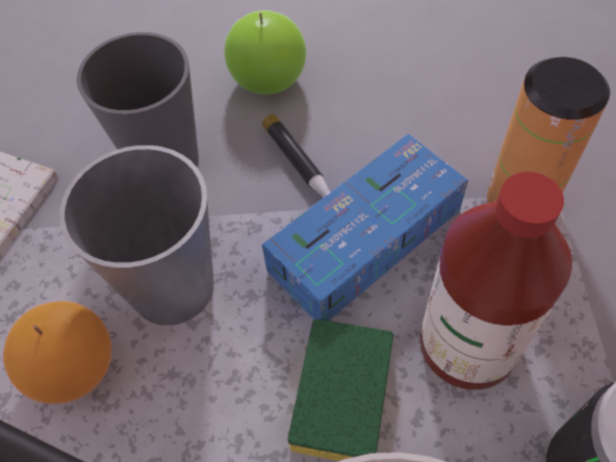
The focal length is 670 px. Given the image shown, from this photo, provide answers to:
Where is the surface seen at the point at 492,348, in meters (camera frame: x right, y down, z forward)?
(0.108, 0.069, 0.391)

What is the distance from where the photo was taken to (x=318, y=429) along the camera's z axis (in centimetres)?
42.1

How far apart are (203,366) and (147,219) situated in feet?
0.373

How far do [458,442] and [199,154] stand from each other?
1.024 ft

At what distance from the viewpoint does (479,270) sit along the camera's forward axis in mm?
347

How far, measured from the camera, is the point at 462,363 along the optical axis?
0.422m

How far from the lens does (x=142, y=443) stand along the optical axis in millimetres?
445

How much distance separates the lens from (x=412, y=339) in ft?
1.565

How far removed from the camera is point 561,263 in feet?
1.142

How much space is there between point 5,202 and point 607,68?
535mm

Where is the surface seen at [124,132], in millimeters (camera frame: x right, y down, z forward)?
(-132, -71, 481)

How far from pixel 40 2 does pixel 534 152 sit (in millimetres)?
521

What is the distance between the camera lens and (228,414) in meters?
0.453

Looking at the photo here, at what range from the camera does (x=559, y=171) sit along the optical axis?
456mm

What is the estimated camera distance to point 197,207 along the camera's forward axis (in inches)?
17.88

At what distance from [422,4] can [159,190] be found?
0.353m

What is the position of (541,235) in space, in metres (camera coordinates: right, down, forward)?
(0.115, 0.002, 0.330)

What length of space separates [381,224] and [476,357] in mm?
120
